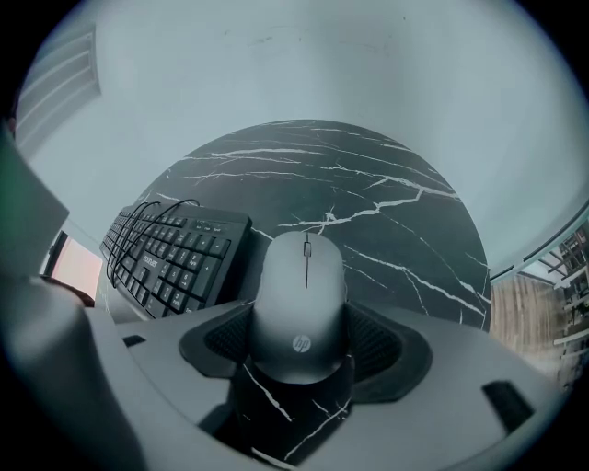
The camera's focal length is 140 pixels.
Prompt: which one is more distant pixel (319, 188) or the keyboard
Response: pixel (319, 188)

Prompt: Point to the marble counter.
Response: (405, 212)

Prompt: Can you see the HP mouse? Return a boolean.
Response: true

